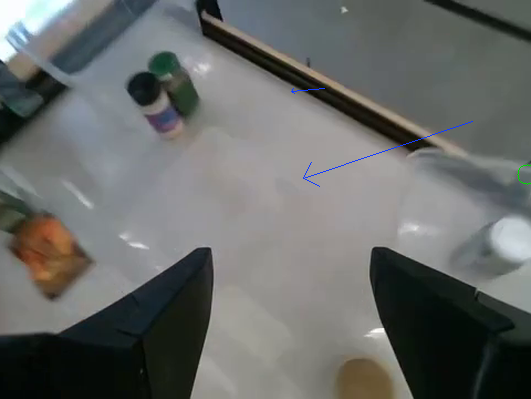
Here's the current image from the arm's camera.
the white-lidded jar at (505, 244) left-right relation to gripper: right
